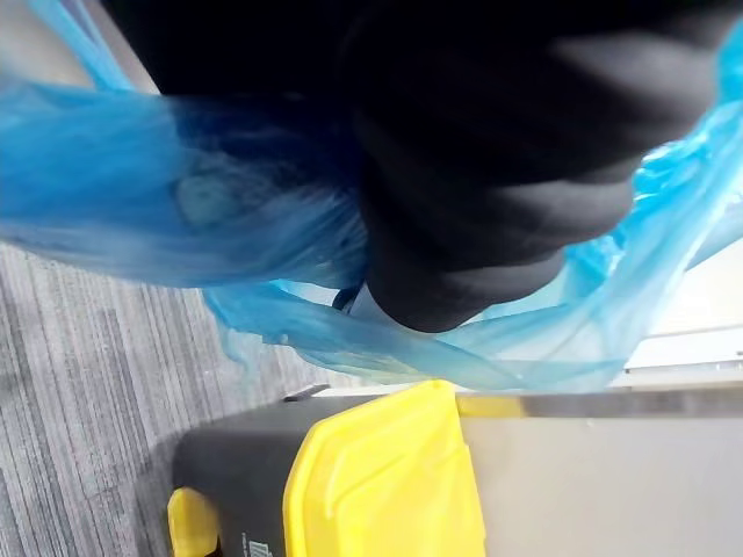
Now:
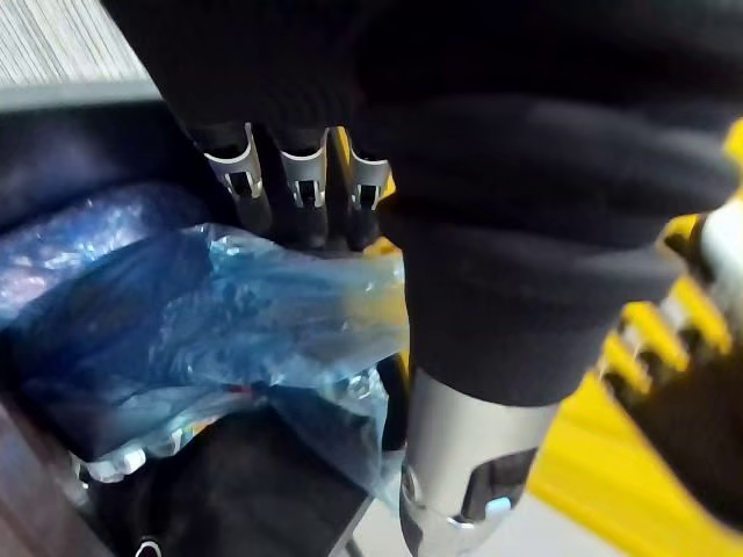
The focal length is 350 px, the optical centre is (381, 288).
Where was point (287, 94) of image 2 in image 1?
moved
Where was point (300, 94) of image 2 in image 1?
moved
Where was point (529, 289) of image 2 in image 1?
moved
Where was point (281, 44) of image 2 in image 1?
moved
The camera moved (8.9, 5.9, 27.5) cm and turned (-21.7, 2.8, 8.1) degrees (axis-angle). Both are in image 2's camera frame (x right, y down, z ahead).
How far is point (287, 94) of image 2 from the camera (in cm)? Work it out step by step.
Match in image 1: it moved, so can't triangulate
Depth: about 6.9 cm
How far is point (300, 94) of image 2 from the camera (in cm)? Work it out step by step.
Match in image 1: it moved, so can't triangulate
Depth: about 6.9 cm
